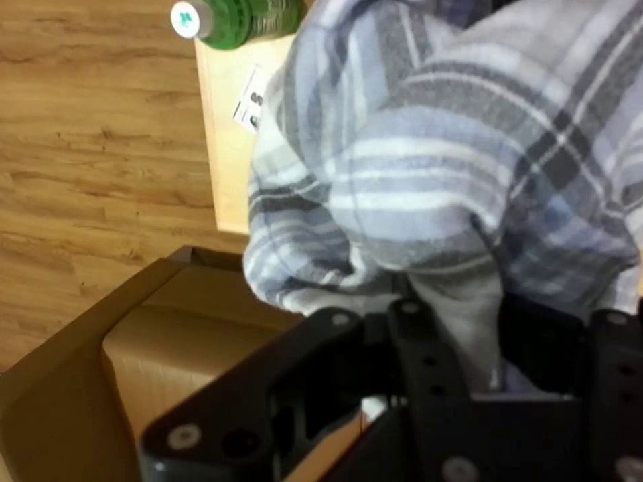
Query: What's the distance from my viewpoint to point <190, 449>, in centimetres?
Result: Roughly 8.2 cm.
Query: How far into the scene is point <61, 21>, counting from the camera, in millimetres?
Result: About 1449 mm.
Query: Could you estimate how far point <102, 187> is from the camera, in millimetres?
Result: The camera is 1672 mm from point <102, 187>.
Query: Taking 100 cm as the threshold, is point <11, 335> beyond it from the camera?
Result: yes
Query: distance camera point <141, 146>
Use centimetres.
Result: The depth is 153.8 cm.
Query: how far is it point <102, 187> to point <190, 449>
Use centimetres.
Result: Around 175.4 cm.
